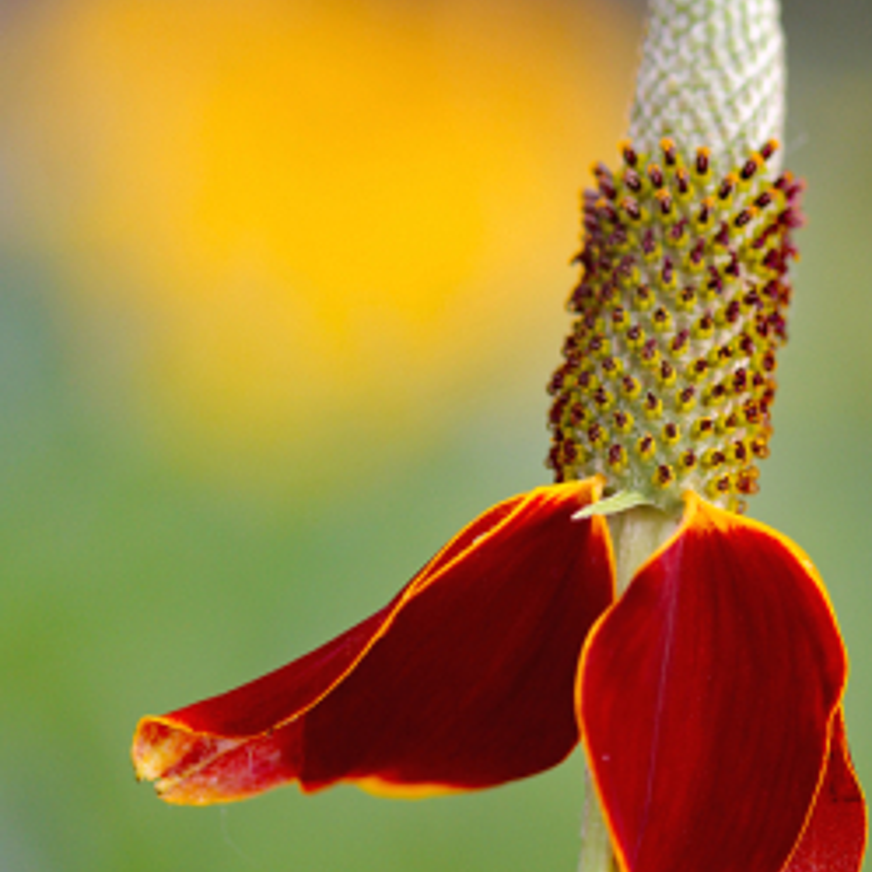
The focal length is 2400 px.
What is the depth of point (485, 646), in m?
0.116
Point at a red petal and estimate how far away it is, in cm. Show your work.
Location: (418, 674)
Opposite edges: (166, 796), (611, 576)
Apparent size = sqrt((611 - 166)^2 + (796 - 576)^2) = 496 px
Real size ≈ 2.4 cm
Distance = focal length * real size / apparent size = 2400 * 2.4 / 496 = 11.6 cm
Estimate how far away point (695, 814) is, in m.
0.106
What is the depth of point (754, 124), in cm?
11.8
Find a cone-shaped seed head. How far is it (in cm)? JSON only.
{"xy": [684, 246], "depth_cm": 11.9}
